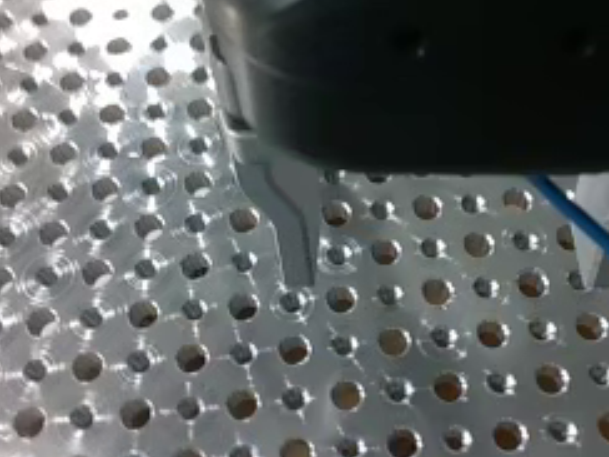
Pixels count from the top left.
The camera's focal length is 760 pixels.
[request] I want to know how far the spot at (218, 348) is from the camera. [cm]
[reply] 21.8 centimetres
[request] Along the viewing direction, how far away is the spot at (388, 191)? [cm]
[reply] 23.6 centimetres
[request] How far into the scene is the spot at (433, 186), counting from the camera? [cm]
[reply] 23.5 centimetres
